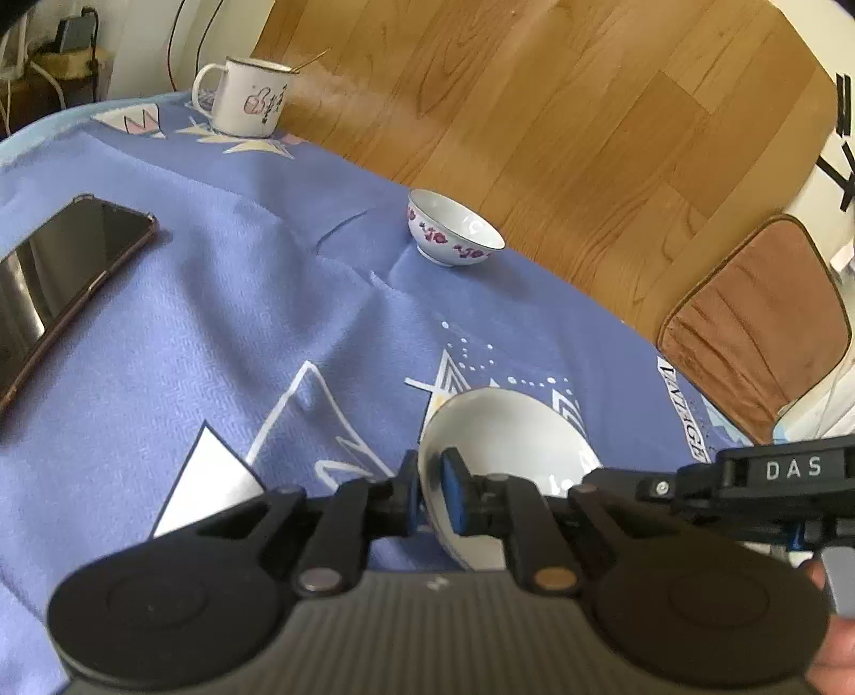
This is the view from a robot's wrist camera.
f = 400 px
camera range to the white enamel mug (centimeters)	31.1
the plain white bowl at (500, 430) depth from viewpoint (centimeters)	18.2
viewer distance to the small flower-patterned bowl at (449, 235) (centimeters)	28.7
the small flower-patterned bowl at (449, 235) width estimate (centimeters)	7.4
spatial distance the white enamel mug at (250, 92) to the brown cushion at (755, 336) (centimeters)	76.1
